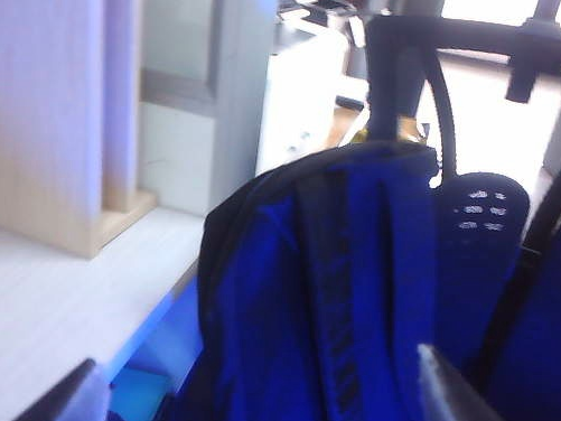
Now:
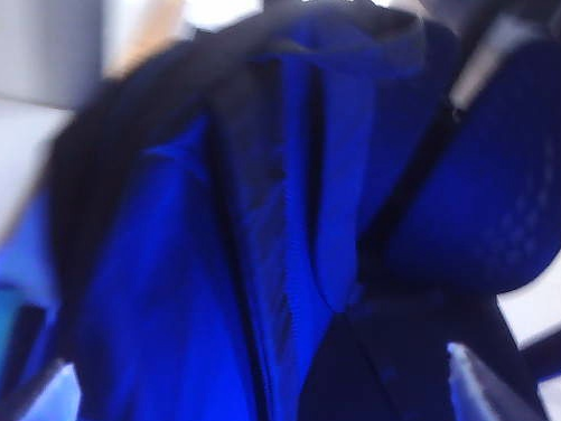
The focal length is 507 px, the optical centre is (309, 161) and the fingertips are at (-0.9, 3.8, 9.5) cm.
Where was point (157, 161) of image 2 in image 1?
[262, 218]
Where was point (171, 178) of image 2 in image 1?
[269, 233]
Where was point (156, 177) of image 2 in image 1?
[260, 229]
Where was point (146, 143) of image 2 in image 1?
[257, 204]
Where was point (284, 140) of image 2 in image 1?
[351, 227]
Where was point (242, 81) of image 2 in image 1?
[317, 179]
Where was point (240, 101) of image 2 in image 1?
[312, 189]
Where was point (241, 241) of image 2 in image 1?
[311, 283]
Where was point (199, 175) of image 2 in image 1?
[289, 240]
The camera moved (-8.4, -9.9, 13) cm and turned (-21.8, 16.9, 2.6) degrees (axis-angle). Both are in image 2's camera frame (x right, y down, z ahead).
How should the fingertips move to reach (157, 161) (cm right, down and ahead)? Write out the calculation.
In image 1: (262, 218)
Lens distortion: small
Corrected for the turn = (262, 218) rotated by (21.8, -16.9, -2.6) degrees = (94, 23)
Disparity in y = 23 - 161 = -138 px
Pixels from centre = 23 - 161 = -138 px
Depth = (focal length * move down - pixels from centre * move ahead) / disparity = (507 * (-9.9) - (-138) * 13) / (-138) = (-5019.3 - (-1794)) / (-138) = -3225.3 / (-138) = 23.4 cm
Right of the camera = (x - centre x) * depth / focal length = (157 - 309) * 23.4 / 507 = -7.0 cm
Down from the camera = (y - centre y) * depth / focal length = (161 - 161) * 23.4 / 507 = 0.0 cm
Offset = (right, down, depth) - fingertips = (-7.0, 0.0, 23.4) - (-0.9, 3.8, 9.5) = (-6.1, -3.8, 13.9) cm
Would the fingertips close on that exact spot? no
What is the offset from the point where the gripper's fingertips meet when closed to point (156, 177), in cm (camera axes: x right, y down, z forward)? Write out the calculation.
In image 1: (260, 229)
Lens distortion: small
Corrected for the turn = (260, 229) rotated by (21.8, -16.9, -2.6) degrees = (94, 35)
Disparity in y = 35 - 177 = -142 px
Pixels from centre = 35 - 161 = -126 px
Depth = (focal length * move down - pixels from centre * move ahead) / disparity = (507 * (-9.9) - (-126) * 13) / (-142) = (-5019.3 - (-1638)) / (-142) = -3381.3 / (-142) = 23.8 cm
Right of the camera = (x - centre x) * depth / focal length = (156 - 309) * 23.8 / 507 = -7.2 cm
Down from the camera = (y - centre y) * depth / focal length = (177 - 161) * 23.8 / 507 = 0.8 cm
Offset = (right, down, depth) - fingertips = (-7.2, 0.8, 23.8) - (-0.9, 3.8, 9.5) = (-6.3, -3.0, 14.3) cm
Would the fingertips close on that exact spot? no
